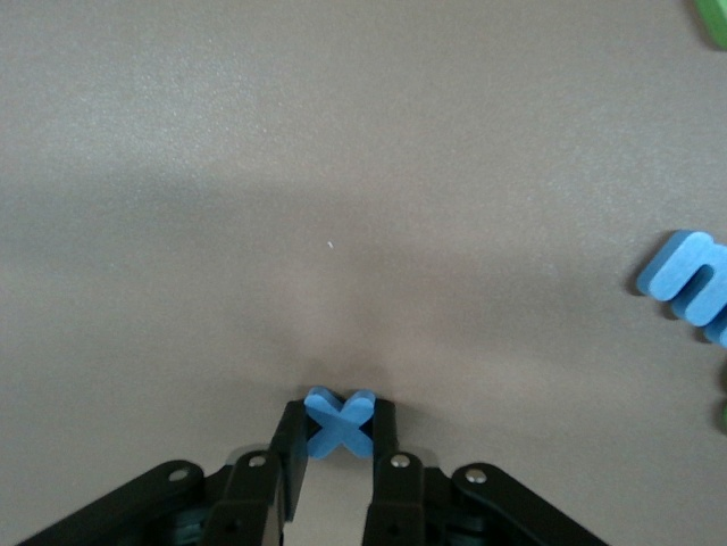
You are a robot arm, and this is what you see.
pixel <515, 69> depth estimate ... 134 millimetres
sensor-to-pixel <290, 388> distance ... 157 millimetres
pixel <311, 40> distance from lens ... 138 millimetres
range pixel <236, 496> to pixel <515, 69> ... 140 millimetres
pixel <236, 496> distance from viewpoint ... 98 millimetres
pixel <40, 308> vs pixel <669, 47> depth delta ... 32 millimetres
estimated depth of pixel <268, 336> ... 155 millimetres
